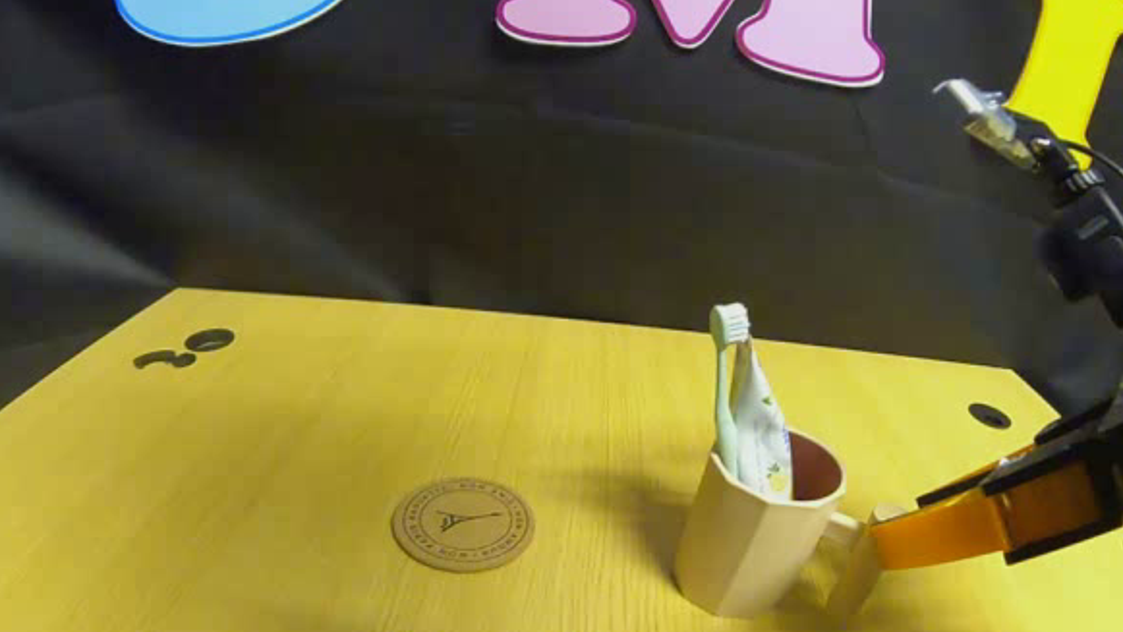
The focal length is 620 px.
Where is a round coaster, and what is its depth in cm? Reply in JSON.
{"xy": [459, 518], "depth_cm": 38.0}
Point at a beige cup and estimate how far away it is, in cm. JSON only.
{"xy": [750, 538], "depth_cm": 27.8}
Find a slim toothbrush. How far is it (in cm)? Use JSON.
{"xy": [733, 341], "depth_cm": 28.6}
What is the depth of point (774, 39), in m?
0.424
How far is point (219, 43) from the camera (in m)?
0.475
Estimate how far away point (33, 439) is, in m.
0.419
